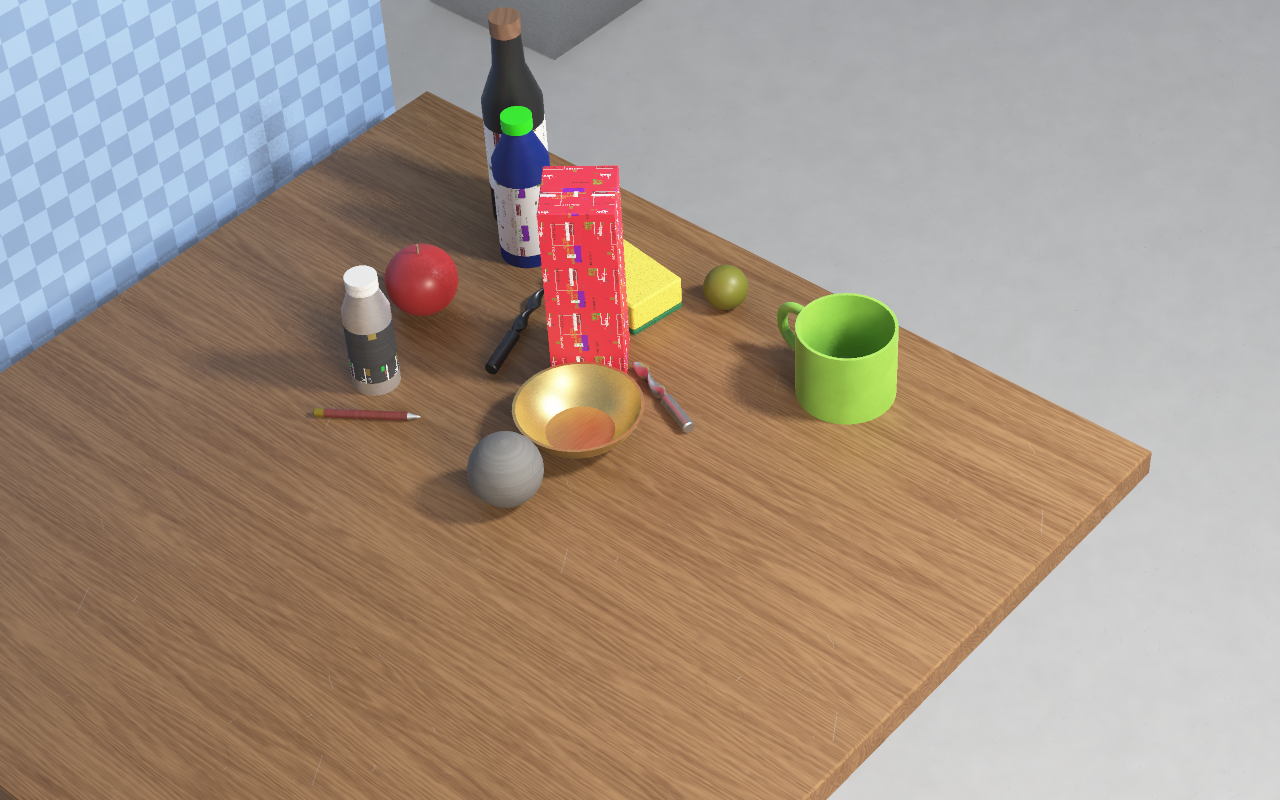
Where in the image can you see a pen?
[363, 414]

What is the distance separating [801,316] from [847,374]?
0.075 m

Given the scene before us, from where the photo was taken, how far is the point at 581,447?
2.151m

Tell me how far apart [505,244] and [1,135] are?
0.482 m

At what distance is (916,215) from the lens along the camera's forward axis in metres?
3.851

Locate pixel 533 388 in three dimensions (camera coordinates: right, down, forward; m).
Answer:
(-0.096, -0.010, 2.177)

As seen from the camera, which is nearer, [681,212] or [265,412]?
[265,412]

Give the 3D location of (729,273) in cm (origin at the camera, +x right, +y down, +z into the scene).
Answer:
(8.4, -11.9, 226.1)

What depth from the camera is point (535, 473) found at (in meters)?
2.073

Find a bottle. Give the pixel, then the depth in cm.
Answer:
(518, 187), 227.9 cm

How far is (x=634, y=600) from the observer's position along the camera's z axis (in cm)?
201.7

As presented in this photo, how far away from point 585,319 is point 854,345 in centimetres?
25.4

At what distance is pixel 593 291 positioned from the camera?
7.003 ft

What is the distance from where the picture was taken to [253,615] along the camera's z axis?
2.024 metres

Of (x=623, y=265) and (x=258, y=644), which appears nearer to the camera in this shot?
(x=258, y=644)

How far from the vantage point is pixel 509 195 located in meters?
2.289

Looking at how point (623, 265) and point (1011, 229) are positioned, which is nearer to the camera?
point (623, 265)

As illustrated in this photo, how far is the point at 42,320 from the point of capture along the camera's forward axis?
238.0 cm

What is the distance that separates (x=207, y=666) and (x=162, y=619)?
70 millimetres
